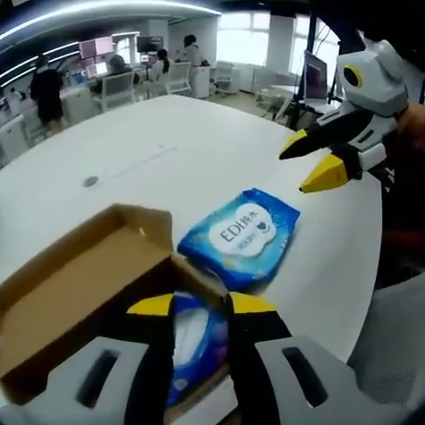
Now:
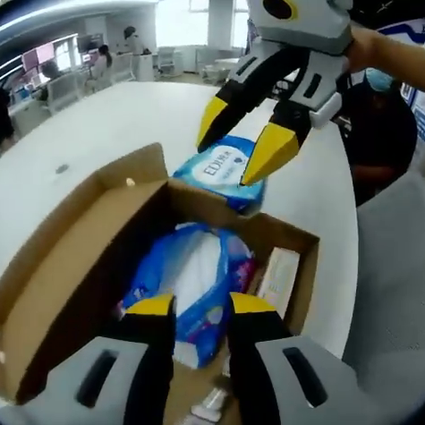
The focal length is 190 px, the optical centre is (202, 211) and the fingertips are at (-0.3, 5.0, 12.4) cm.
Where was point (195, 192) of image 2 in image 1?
[193, 277]
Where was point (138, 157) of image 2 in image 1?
[150, 215]
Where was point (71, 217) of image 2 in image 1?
[85, 243]
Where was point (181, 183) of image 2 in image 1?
[182, 262]
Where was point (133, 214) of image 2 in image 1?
[136, 278]
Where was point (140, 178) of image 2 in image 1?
[149, 235]
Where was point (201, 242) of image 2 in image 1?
[191, 317]
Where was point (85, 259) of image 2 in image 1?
[89, 298]
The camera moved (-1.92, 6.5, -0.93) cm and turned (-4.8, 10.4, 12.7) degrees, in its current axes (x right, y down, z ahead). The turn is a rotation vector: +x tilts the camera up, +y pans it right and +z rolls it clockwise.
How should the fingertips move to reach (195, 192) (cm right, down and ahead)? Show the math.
Match in image 1: (193, 277)
Lens distortion: small
With the camera's turn undone = (193, 277) rotated by (4.8, -10.4, -12.7) degrees = (172, 265)
Disparity in y = 265 - 192 = 73 px
Pixels from centre = 265 - 211 = 54 px
Depth = (focal length * move down - pixels from centre * move ahead) / disparity = (190 * 6.5 - 54 * (-0.93)) / 73 = (1235 - (-50.22)) / 73 = 1285.22 / 73 = 17.6 cm
Right of the camera = (x - centre x) * depth / focal length = (195 - 202) * 17.6 / 190 = -0.6 cm
Down from the camera = (y - centre y) * depth / focal length = (192 - 211) * 17.6 / 190 = -1.8 cm
From the fingertips = (right, down, depth) - fingertips = (-0.6, -1.8, 17.6) - (-0.3, 5.0, 12.4) = (-0.3, -6.8, 5.2) cm
Between the fingers? no
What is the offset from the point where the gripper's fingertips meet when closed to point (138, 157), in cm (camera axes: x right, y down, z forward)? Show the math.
Match in image 1: (150, 215)
Lens distortion: too large to triangulate
Estimated depth ~ 19.7 cm
Right of the camera ~ -7.1 cm
Down from the camera ~ -6.1 cm
From the fingertips = (right, down, depth) - fingertips = (-7.1, -6.1, 19.7) - (-0.3, 5.0, 12.4) = (-6.8, -11.1, 7.3) cm
Between the fingers? no
